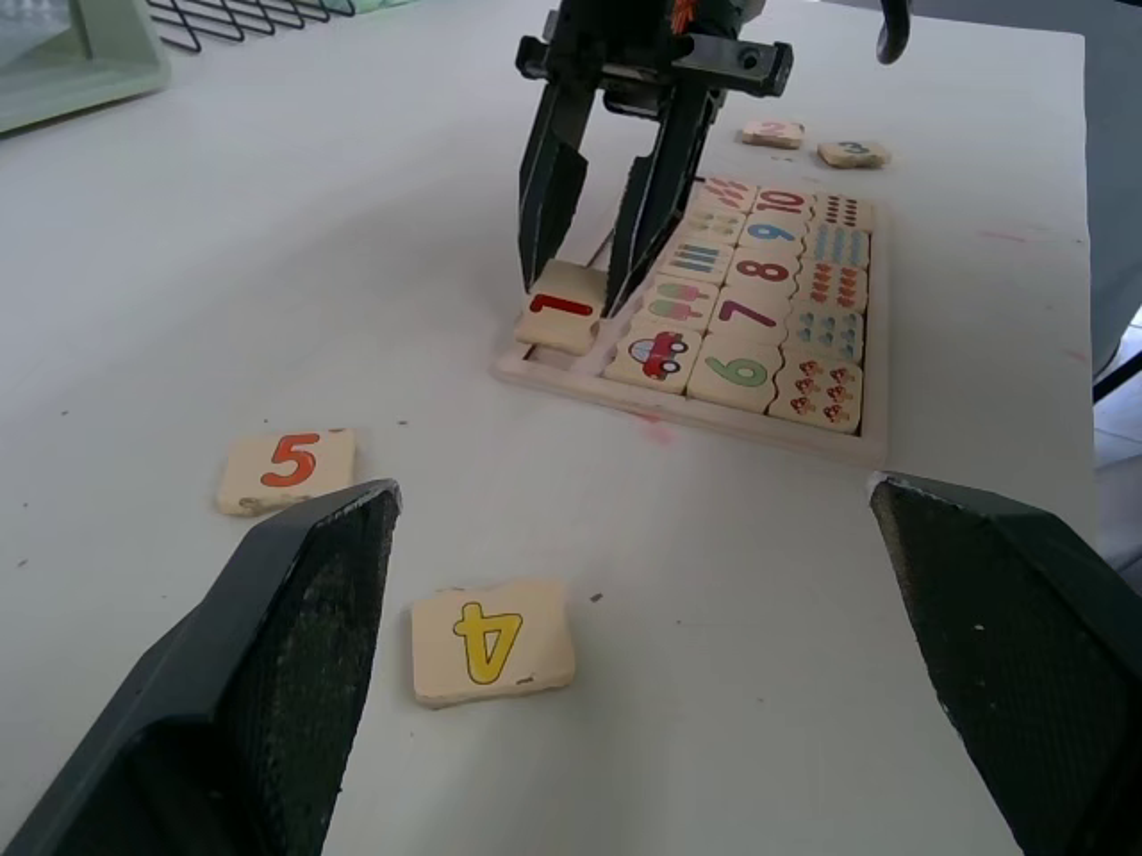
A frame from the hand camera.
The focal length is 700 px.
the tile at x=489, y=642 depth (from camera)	15.6 cm.
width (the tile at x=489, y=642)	3.5 cm.
